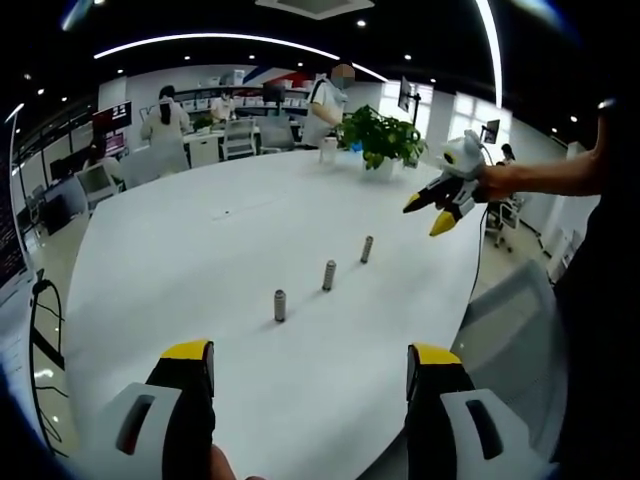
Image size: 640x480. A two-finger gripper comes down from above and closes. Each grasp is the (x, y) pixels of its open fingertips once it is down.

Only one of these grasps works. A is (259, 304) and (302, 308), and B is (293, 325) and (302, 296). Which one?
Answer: A

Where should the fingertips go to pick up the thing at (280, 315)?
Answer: [[265, 305], [296, 310]]

